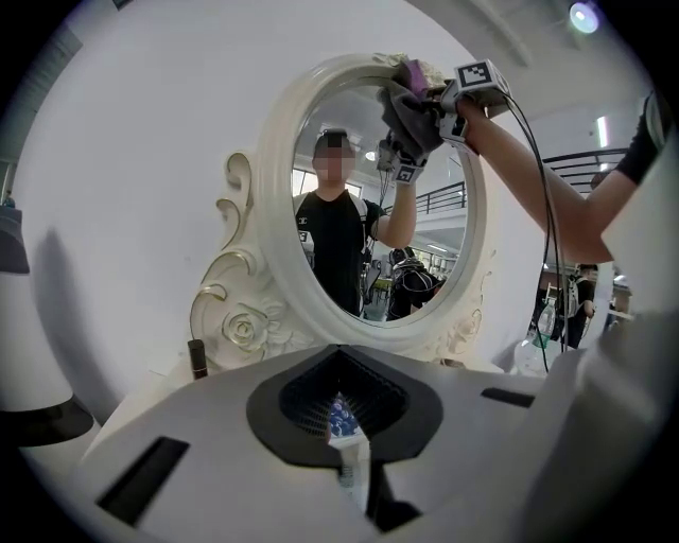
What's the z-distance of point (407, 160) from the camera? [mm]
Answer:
292
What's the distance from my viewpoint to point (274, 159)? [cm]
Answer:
17.0
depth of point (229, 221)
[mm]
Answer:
175
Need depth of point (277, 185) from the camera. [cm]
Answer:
17.7
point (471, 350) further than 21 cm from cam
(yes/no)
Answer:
Yes
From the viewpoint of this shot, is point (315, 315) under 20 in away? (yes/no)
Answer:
Yes
